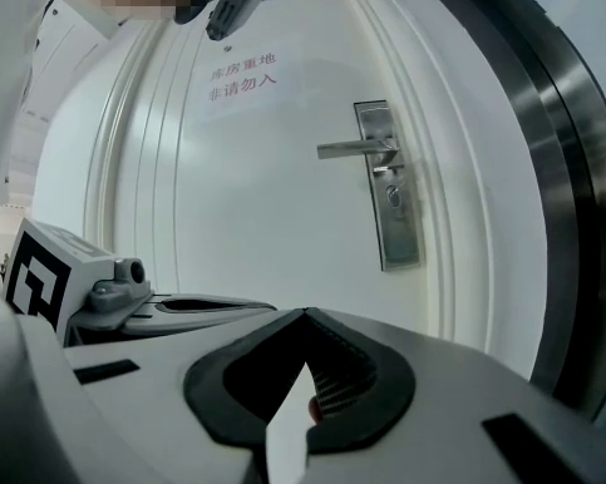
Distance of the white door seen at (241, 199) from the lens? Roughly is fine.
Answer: about 0.36 m
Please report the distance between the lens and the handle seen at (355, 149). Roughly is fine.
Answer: about 0.26 m
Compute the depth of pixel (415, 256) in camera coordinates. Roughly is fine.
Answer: about 0.30 m
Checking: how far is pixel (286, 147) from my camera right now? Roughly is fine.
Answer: about 0.34 m
